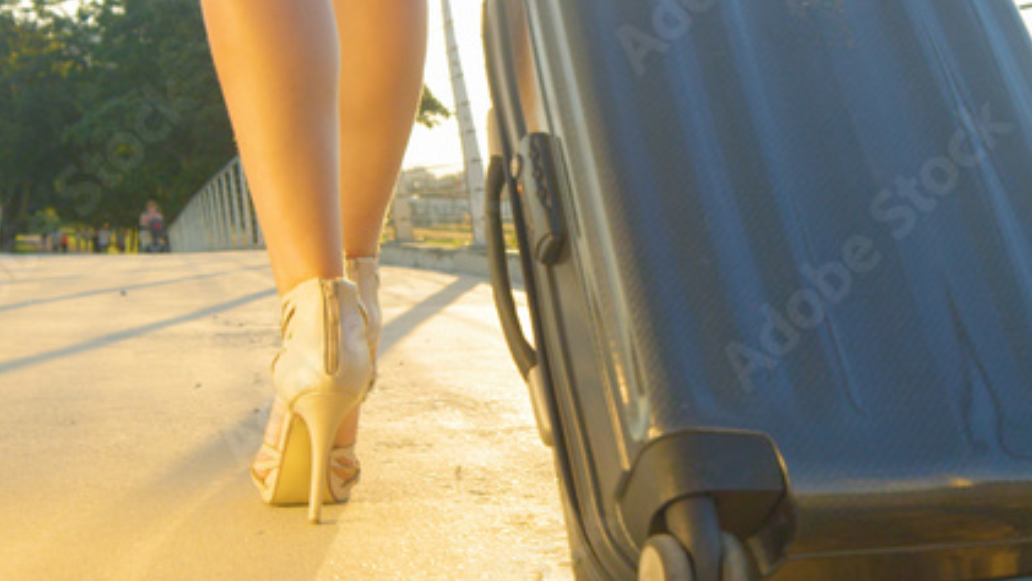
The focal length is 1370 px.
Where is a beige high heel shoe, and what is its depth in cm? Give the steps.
Location: (314, 388)
Edges: (290, 503), (337, 280)
Size in pixels = √((337 − 290)² + (503 − 280)²) = 228 px
Actual size ≈ 19.7 cm
Depth = focal length × actual size / size in pixels = 1370 × 19.7 / 228 = 118.4 cm
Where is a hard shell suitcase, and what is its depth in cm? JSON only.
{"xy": [817, 275], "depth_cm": 86.4}
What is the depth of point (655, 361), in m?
0.828
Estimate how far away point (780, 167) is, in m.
0.905
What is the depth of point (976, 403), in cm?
84.4
